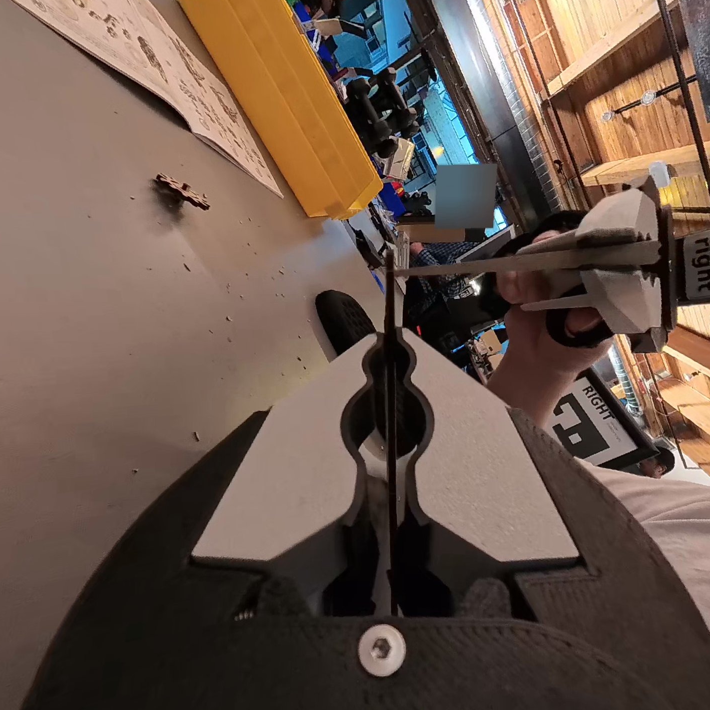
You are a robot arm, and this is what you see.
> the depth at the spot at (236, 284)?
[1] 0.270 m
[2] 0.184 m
1
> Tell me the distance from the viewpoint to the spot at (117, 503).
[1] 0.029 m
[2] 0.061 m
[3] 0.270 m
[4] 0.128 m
4
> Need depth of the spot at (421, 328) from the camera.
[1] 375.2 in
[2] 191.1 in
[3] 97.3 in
3
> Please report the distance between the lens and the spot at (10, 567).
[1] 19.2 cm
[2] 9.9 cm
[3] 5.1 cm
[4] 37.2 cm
2
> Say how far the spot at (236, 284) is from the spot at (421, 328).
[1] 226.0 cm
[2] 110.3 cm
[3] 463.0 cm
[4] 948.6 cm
1
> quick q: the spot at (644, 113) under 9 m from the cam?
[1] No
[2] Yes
2
